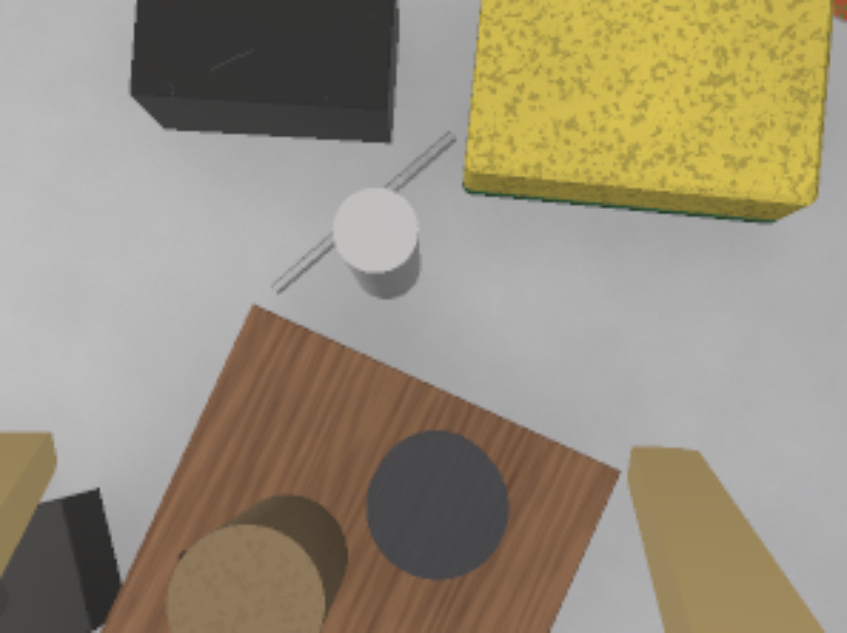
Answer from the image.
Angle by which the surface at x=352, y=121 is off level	89 degrees
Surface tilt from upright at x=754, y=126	90 degrees
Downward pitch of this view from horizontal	86 degrees
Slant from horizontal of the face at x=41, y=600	0 degrees
